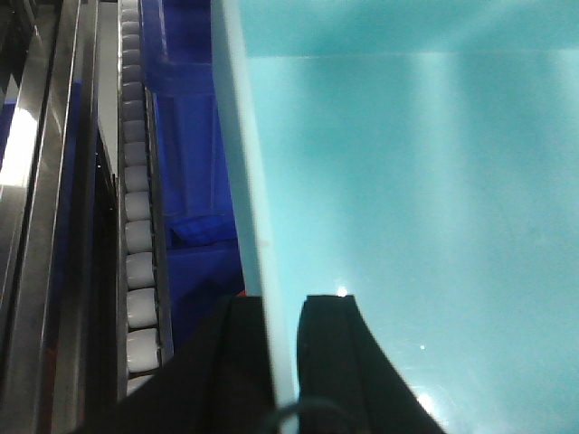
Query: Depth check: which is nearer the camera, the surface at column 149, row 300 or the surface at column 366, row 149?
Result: The surface at column 366, row 149
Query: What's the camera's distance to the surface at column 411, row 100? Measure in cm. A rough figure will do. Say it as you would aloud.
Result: Twenty-three centimetres
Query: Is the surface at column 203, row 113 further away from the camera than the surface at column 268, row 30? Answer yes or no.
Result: Yes
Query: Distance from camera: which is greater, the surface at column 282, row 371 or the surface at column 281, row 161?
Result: The surface at column 281, row 161
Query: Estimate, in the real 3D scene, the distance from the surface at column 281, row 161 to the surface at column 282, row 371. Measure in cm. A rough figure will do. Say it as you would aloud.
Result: Fourteen centimetres
